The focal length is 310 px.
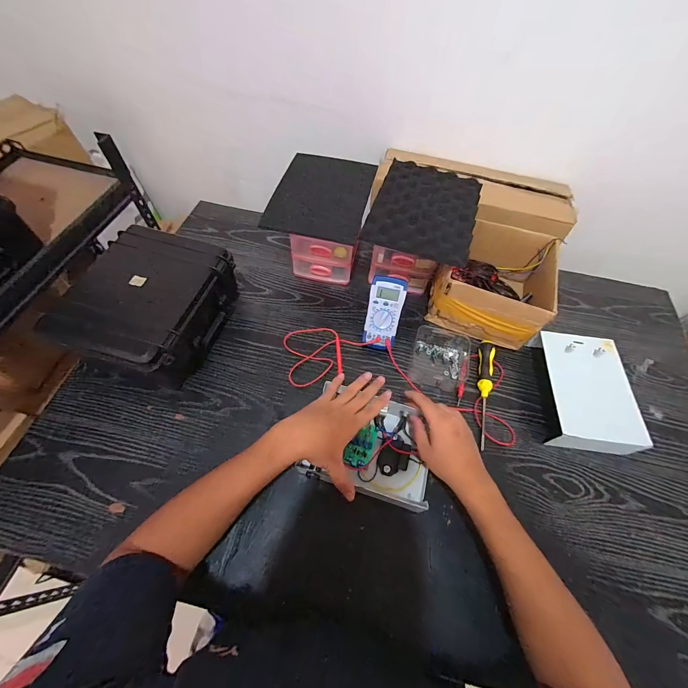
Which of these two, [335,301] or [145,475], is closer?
[145,475]

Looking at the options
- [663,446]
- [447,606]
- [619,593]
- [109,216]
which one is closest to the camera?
[447,606]

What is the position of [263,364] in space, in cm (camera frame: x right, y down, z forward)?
(-15.8, 4.0, 60.9)

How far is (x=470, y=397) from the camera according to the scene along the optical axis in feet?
1.935

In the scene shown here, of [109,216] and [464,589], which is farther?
[109,216]

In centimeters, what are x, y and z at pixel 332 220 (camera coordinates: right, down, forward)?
(-2.5, -25.6, 64.6)

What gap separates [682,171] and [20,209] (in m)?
2.690

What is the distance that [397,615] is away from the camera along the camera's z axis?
0.427 m

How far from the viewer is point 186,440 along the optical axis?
53.6 cm

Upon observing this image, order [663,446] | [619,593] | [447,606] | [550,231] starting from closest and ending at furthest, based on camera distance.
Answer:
[447,606]
[619,593]
[663,446]
[550,231]

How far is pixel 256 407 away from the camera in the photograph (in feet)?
1.875

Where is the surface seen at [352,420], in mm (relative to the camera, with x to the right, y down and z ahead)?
(12, 115, 470)

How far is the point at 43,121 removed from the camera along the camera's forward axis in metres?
1.043

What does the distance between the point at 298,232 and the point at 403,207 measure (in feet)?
0.707

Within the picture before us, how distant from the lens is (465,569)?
17.53 inches

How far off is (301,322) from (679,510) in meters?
0.743

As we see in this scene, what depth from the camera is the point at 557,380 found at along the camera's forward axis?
0.562 m

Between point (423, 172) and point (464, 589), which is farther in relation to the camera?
point (423, 172)

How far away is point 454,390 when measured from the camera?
0.596 meters

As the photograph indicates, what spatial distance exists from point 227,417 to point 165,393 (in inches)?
4.88

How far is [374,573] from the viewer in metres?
0.465

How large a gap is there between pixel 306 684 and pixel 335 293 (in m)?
0.630

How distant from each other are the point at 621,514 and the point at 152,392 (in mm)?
830
